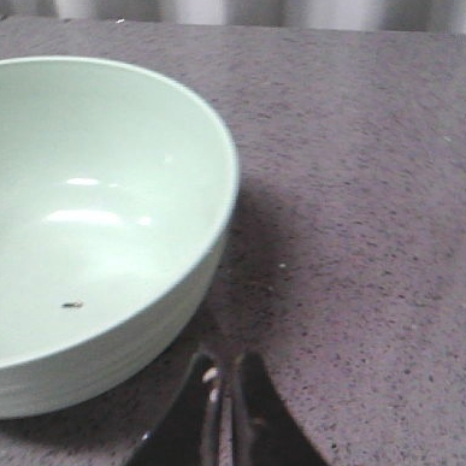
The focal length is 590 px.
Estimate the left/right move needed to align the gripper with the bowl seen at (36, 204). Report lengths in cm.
10.7 centimetres left

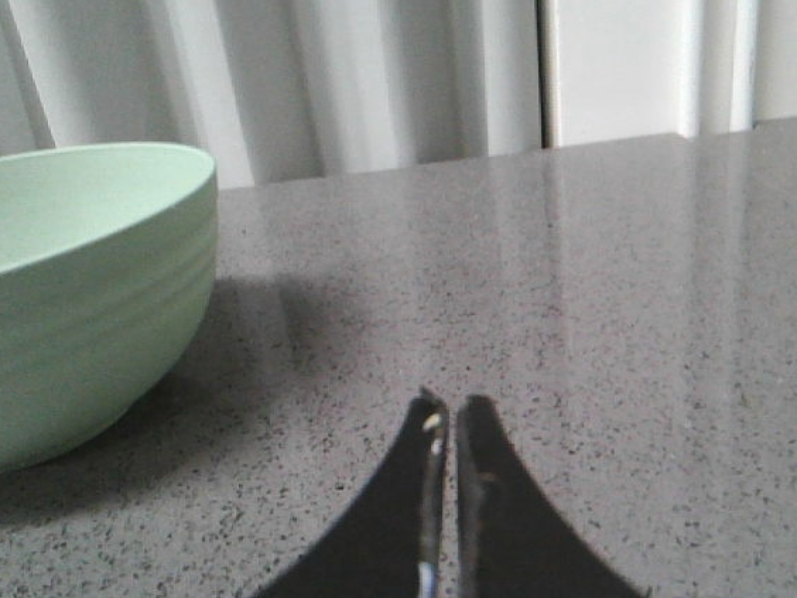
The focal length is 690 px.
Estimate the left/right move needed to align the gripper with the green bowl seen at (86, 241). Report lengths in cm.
11.4 centimetres left

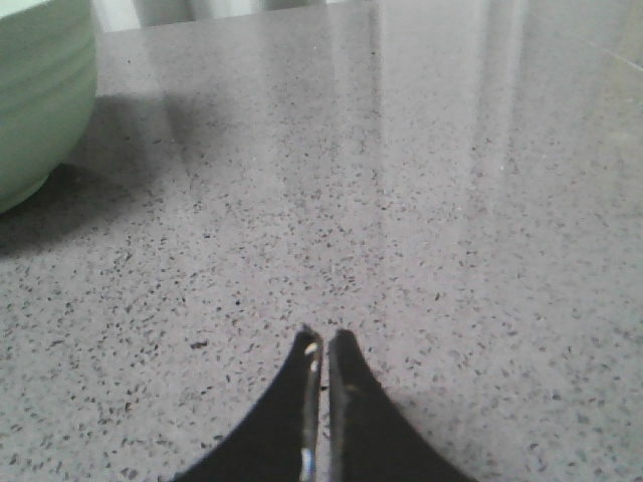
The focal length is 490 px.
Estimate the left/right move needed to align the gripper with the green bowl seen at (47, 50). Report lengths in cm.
11.6 centimetres left

